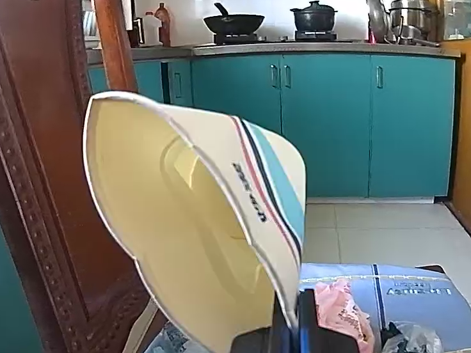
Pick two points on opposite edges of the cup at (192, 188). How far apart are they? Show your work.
Physical span ≈ 6.7 cm
Opposite edges: (182, 333), (198, 109)
Apparent span = √((198 − 182)² + (333 − 109)²) = 225 px
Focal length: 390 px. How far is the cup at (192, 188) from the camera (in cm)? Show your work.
Distance = focal length × physical span / apparent span = 390 × 6.7 / 225 = 11.6 cm
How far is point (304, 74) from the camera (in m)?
1.774
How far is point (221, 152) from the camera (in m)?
0.104
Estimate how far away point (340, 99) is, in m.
1.810
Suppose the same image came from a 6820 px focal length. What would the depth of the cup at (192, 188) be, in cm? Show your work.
Distance = focal length × physical span / apparent span = 6820 × 6.7 / 225 = 203.1 cm
